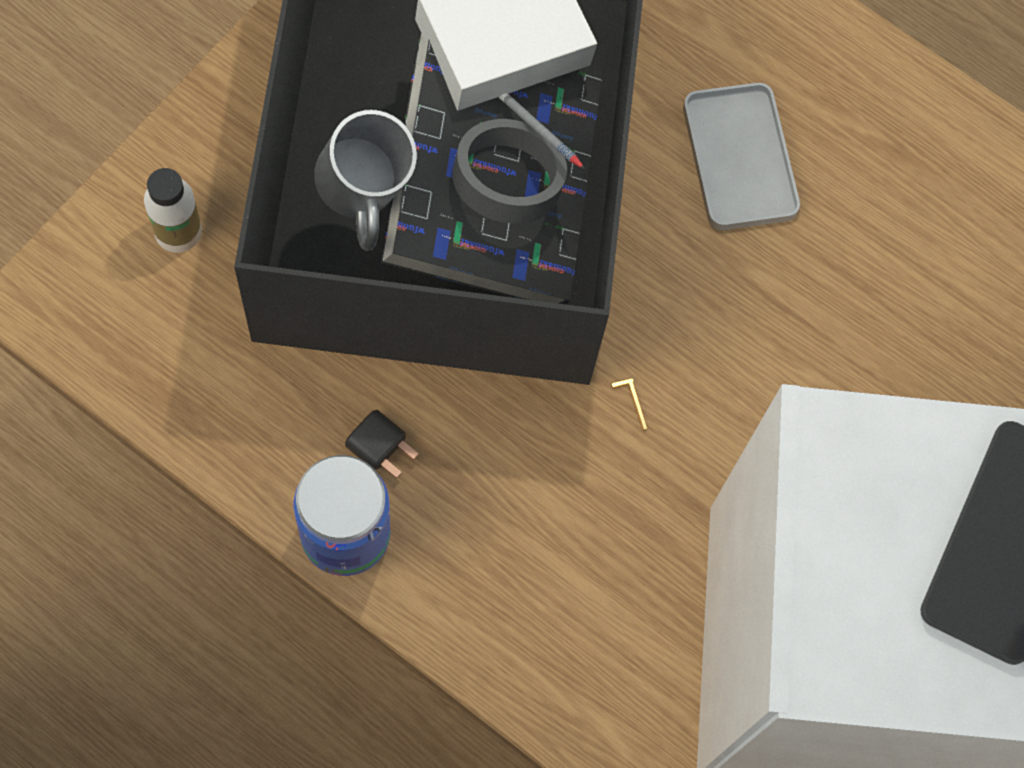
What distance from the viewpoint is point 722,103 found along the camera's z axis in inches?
68.03

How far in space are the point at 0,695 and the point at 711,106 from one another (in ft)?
3.540

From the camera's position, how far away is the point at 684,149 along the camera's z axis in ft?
5.622

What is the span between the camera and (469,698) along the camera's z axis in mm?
1537

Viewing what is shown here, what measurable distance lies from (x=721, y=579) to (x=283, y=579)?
33.16 inches

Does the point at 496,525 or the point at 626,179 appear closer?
the point at 496,525

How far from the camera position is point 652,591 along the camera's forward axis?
1.575m

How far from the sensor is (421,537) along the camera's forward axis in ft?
5.184

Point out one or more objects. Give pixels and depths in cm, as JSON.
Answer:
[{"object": "mug", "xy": [367, 166], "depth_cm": 157.1}, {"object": "pen", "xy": [541, 129], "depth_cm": 155.1}]

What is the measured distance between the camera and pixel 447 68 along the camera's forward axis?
1.561 metres

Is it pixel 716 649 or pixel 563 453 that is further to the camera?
pixel 563 453

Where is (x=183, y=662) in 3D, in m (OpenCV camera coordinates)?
(-0.384, 0.326, 2.169)

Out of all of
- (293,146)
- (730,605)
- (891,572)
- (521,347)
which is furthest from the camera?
(293,146)

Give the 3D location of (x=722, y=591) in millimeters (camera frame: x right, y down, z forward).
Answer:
(168, 166, 1482)

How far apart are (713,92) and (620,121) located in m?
0.165

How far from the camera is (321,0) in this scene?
174.2cm

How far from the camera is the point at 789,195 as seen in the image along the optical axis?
1.700 meters

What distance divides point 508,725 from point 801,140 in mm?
608
